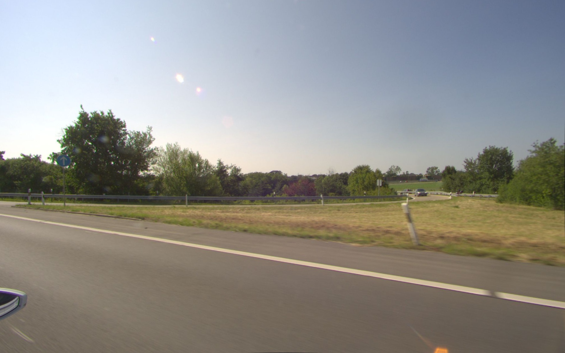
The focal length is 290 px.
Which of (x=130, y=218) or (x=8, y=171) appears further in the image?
(x=8, y=171)

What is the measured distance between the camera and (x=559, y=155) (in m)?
26.7

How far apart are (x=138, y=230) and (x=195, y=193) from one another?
76.7ft

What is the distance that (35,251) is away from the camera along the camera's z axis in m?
6.41

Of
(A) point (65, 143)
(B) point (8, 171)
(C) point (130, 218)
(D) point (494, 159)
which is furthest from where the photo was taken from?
(D) point (494, 159)

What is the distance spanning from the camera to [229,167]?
143 feet

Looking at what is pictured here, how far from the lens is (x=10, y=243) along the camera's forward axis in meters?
7.37

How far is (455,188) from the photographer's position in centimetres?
7598

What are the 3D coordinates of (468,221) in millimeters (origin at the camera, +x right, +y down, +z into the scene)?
(11814, 2386, 18359)

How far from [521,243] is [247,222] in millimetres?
9897

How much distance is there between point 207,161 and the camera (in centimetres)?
3272

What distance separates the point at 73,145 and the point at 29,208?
17.4 meters

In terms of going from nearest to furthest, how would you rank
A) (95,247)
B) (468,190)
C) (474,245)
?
(95,247)
(474,245)
(468,190)

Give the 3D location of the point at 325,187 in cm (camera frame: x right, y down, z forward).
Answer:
(1095, 140, 7358)

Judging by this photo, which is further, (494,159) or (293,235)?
(494,159)

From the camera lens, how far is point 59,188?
34914 mm

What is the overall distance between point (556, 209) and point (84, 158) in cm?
4928

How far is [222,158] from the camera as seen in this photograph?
41499mm

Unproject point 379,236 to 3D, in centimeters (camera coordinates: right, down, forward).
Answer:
(307, 167, 920)

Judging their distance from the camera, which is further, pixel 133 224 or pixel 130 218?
pixel 130 218

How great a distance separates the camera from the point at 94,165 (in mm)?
30830

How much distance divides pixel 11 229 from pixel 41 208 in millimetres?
10596

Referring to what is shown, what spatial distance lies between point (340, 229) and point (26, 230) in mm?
10611
